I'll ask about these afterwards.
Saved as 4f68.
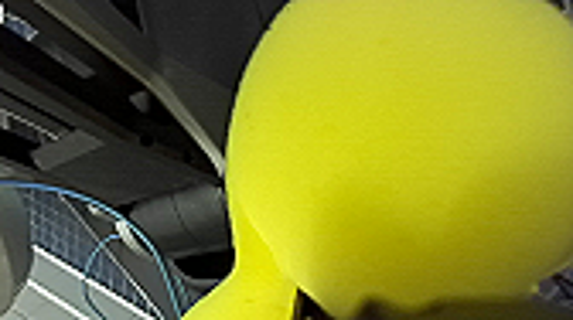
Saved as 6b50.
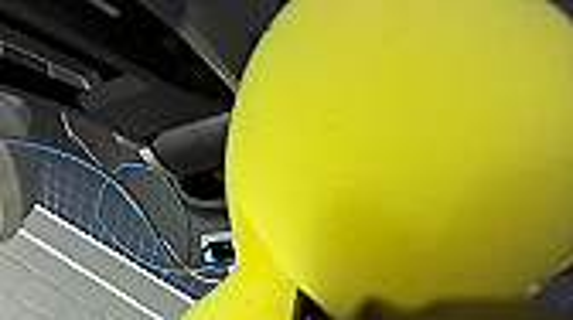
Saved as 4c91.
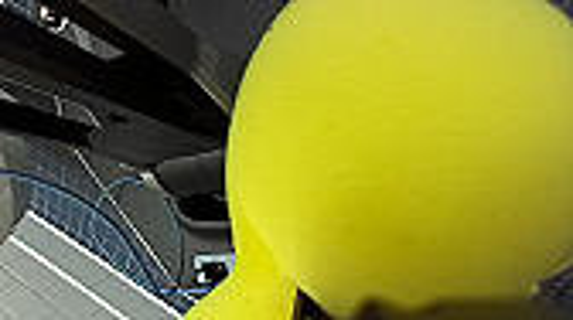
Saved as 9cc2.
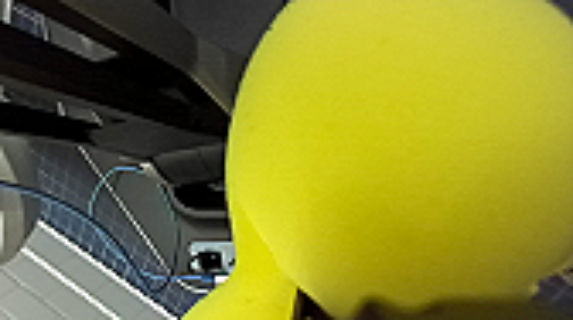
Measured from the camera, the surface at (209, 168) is 32.5 centimeters away.
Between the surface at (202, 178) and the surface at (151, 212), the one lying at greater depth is the surface at (151, 212).
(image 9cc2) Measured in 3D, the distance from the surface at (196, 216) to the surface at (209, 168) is 11.4 centimeters.
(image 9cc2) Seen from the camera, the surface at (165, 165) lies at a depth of 33.5 centimeters.
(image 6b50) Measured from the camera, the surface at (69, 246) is 100.6 centimeters away.
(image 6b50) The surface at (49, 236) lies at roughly 101.7 centimeters from the camera.
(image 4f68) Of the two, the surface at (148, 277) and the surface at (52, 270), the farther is the surface at (52, 270).
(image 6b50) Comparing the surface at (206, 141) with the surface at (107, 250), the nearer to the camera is the surface at (206, 141).
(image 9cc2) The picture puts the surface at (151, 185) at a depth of 45.3 centimeters.
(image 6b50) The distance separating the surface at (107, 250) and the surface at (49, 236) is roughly 20.1 centimeters.
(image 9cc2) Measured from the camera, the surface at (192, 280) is 44.9 centimeters away.
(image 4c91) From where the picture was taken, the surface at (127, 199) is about 46.9 centimeters away.
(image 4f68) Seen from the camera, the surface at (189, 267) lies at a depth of 37.4 centimeters.
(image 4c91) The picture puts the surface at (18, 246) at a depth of 95.7 centimeters.
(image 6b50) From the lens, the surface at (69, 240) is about 102.9 centimeters away.
